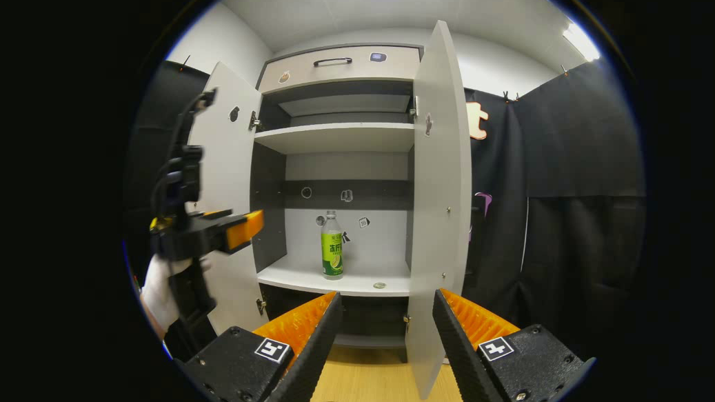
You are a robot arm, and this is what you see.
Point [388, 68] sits 45 centimetres from the camera.
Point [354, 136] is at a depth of 54 centimetres.
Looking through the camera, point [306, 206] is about 75 centimetres away.
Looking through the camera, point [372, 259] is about 73 centimetres away.
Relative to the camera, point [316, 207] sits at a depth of 75 centimetres.
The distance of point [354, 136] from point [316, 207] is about 33 centimetres.
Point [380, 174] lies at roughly 72 centimetres from the camera.
